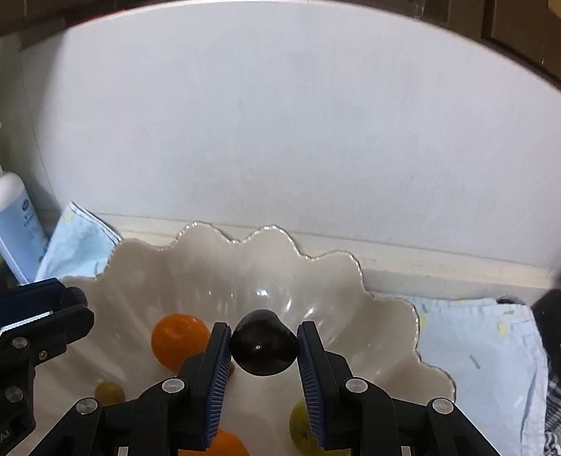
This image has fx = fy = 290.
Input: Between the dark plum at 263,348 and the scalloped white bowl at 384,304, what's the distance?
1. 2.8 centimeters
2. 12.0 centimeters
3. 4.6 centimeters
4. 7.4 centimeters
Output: 2.
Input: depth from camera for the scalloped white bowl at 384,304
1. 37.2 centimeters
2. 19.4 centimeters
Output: 2.
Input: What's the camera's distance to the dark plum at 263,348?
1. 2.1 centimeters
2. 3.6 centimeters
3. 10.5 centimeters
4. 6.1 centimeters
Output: 3.
